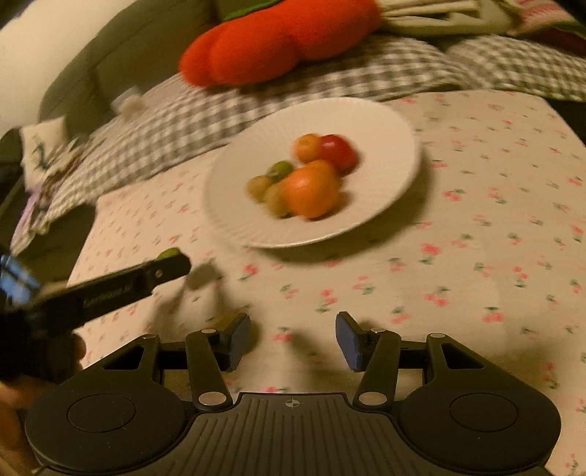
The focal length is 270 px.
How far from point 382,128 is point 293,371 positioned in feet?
0.76

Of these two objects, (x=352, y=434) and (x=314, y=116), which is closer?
(x=352, y=434)

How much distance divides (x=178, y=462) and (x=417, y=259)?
0.632ft

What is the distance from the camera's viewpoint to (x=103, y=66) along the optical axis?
0.69 m

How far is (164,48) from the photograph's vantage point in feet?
2.11

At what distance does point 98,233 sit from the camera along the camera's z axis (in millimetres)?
401

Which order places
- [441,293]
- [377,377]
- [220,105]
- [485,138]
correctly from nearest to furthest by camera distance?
[377,377], [441,293], [485,138], [220,105]

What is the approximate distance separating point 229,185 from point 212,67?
0.665ft

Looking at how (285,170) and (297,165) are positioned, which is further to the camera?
(297,165)

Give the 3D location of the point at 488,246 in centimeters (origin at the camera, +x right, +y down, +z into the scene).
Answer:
(14.8, -0.5, 17.0)

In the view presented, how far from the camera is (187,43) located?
635 mm

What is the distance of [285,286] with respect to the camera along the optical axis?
0.711ft

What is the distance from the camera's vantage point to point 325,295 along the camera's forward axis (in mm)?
200

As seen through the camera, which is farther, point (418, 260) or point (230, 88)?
point (230, 88)

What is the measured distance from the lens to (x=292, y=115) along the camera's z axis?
29.6 centimetres

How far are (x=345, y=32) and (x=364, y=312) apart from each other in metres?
0.34

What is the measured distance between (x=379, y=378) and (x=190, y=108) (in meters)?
0.46

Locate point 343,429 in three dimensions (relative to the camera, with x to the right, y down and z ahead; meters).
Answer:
(0.010, 0.036, 0.048)

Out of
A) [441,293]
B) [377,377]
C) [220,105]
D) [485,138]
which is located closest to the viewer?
[377,377]

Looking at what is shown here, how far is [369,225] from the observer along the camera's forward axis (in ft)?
0.72

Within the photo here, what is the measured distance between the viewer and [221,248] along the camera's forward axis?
26.3cm

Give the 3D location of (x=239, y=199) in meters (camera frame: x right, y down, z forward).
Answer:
(-0.053, -0.054, 0.262)

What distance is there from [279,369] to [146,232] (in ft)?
0.89
